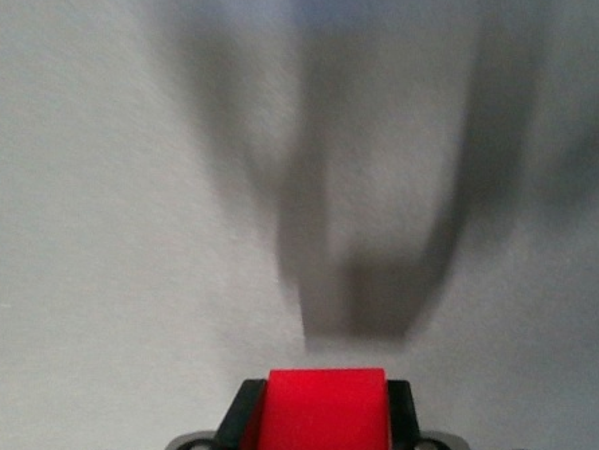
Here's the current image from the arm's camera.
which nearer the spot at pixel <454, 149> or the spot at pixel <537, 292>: the spot at pixel <454, 149>
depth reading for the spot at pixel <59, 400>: 22.2cm
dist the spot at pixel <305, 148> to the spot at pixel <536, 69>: 6.3cm
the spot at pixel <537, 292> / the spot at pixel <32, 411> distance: 20.9cm
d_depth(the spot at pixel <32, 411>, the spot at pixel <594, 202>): 8.1cm
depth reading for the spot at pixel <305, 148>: 14.4cm
